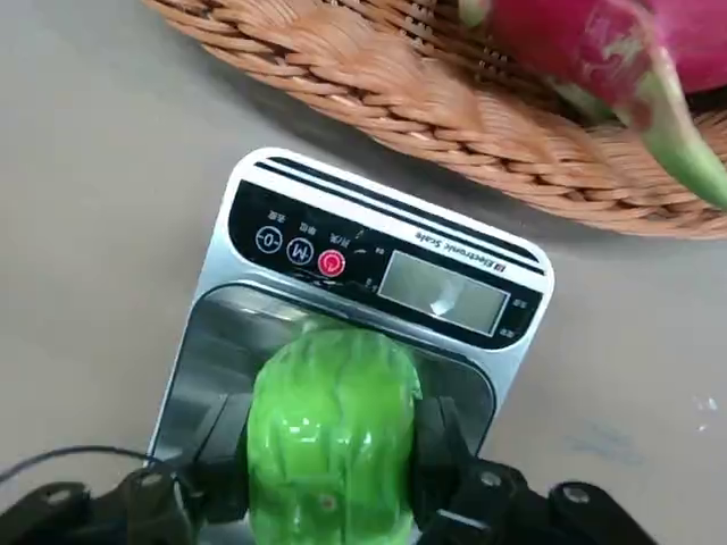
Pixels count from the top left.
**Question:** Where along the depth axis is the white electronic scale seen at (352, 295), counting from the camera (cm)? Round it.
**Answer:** About 19 cm from the camera.

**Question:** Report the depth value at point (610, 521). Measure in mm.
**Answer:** Roughly 81 mm from the viewpoint.

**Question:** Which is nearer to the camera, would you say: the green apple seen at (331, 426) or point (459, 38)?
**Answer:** Going with the green apple seen at (331, 426).

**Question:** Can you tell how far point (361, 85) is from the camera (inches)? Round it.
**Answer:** Somewhere near 5 in.

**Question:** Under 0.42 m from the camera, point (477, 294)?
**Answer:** Yes.

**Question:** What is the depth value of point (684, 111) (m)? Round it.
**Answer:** I'd estimate 0.11 m.

